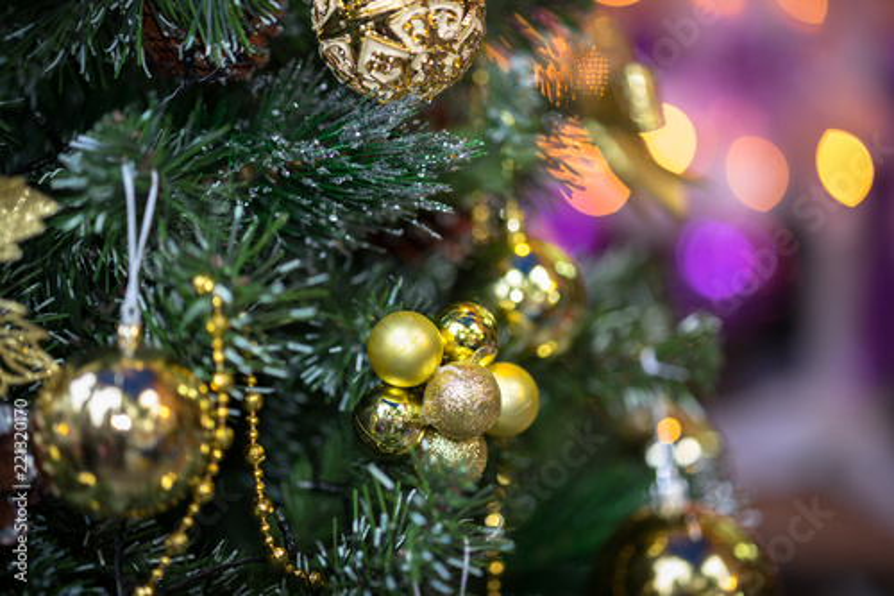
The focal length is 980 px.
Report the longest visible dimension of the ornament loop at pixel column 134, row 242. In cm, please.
approx. 6.2cm
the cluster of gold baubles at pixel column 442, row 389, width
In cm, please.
approx. 6.1cm
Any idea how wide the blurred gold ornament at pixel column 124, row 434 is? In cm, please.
approx. 5.7cm
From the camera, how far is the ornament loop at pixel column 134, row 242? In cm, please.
approx. 32.3cm
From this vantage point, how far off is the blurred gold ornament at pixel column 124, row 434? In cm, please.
approx. 30.7cm
